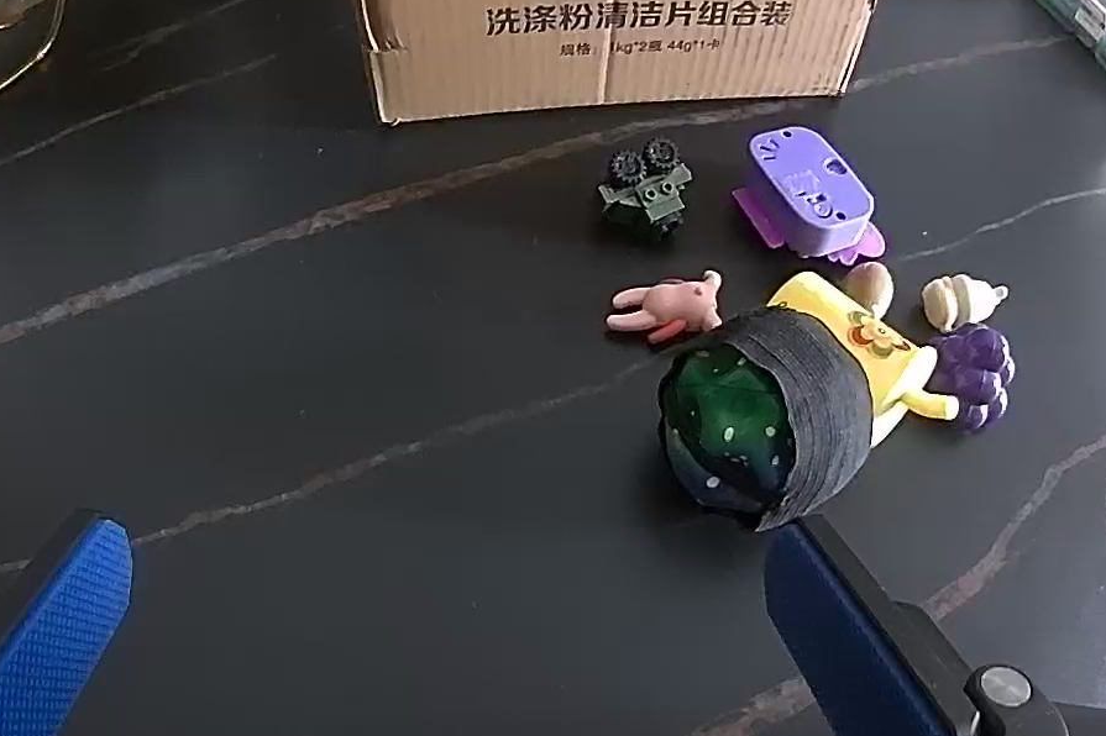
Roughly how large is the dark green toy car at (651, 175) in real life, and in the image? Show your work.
True span ≈ 3.9 cm
Opposite edges: (629, 230), (666, 139)
Span in the image = √((666 − 629)² + (230 − 139)²) = 98 px
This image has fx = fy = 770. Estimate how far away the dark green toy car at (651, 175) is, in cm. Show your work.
Depth = focal length × true span / span in the image = 770 × 3.9 / 98 = 30.6 cm
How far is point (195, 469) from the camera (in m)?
0.251
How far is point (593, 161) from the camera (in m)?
0.325
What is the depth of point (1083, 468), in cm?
21.2
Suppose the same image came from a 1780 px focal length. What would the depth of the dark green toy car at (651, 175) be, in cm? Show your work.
Depth = focal length × true span / span in the image = 1780 × 3.9 / 98 = 70.8 cm
